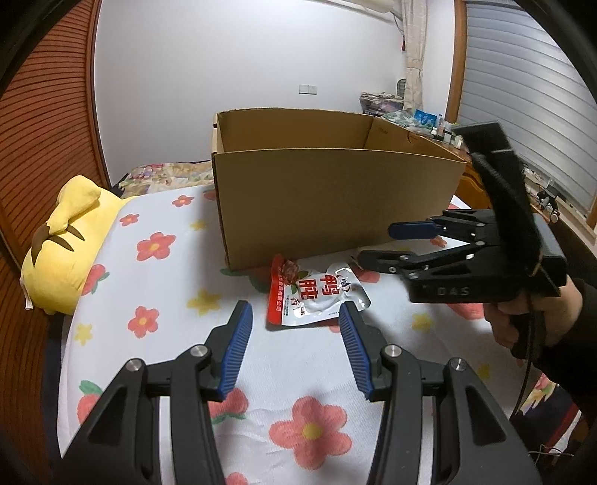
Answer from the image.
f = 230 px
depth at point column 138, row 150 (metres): 1.55
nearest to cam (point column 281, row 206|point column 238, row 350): point column 238, row 350
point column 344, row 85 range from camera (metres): 1.75
